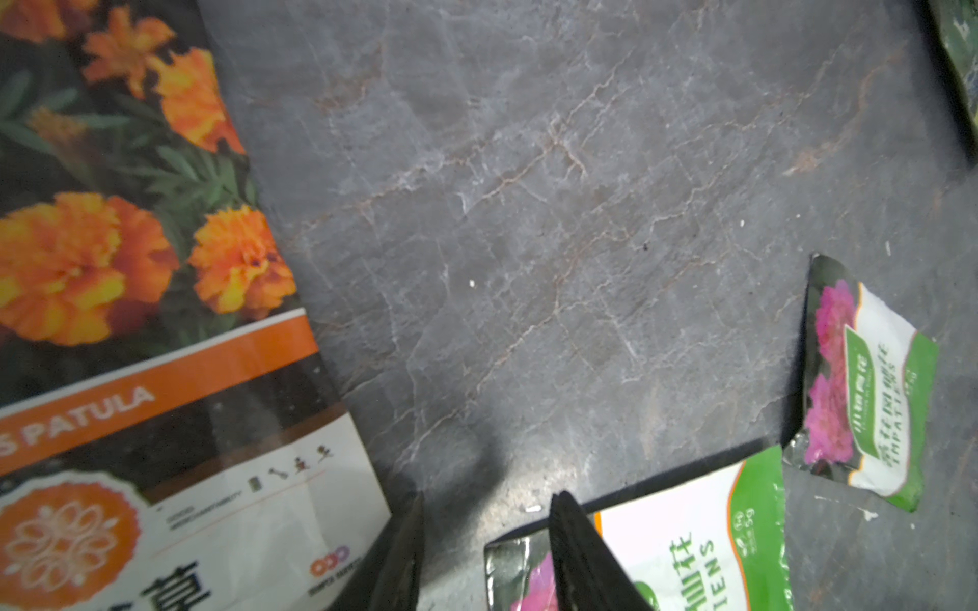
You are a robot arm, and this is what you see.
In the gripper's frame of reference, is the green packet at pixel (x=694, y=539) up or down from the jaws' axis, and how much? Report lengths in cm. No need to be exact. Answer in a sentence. The vertical component of the green packet at pixel (x=694, y=539)'s offset from the gripper axis, in the wrist image, is 5 centimetres down.
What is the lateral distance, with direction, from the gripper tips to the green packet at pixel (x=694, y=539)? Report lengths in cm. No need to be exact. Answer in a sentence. The sideways correction needed to align the end effector with the green packet at pixel (x=694, y=539) is 9 centimetres right.
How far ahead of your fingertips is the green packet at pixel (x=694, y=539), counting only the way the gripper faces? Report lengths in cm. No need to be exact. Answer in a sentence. The remaining forward travel before the fingers are even with the green packet at pixel (x=694, y=539) is 2 centimetres.
